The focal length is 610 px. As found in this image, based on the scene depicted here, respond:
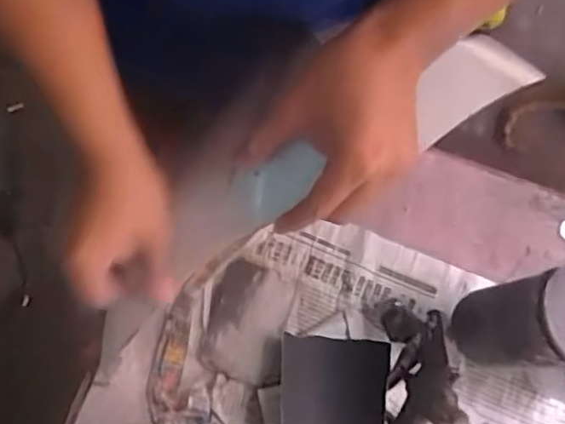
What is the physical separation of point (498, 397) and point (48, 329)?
39.18 inches

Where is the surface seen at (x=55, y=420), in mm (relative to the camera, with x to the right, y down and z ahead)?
(-495, 456, 1268)

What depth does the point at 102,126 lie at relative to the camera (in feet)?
1.441

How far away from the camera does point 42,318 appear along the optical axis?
51.30 inches

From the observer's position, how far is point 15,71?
1391 millimetres

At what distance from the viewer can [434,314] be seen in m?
0.580

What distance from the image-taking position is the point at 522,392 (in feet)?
2.089

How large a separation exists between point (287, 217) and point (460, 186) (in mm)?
289

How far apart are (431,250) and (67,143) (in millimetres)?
1021

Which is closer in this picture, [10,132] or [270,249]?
[270,249]

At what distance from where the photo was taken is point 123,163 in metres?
0.450

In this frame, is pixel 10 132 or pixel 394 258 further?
pixel 10 132

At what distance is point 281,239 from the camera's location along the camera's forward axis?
64.0 cm

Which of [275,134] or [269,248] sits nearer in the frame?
[275,134]

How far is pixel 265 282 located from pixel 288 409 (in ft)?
0.420

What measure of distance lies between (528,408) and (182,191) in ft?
1.335

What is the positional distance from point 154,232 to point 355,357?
0.242 m

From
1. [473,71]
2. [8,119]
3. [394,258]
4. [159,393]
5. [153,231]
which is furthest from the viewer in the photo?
[8,119]

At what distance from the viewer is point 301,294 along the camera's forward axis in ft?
2.066

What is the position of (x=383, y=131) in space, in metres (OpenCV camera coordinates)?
(0.062, -0.051, 0.408)

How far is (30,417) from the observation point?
127.0 centimetres

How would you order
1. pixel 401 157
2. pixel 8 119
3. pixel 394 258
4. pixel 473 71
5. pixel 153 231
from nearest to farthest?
pixel 401 157 < pixel 153 231 < pixel 473 71 < pixel 394 258 < pixel 8 119

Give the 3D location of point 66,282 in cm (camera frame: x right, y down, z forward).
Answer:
(-48.5, 15.7, 131.9)
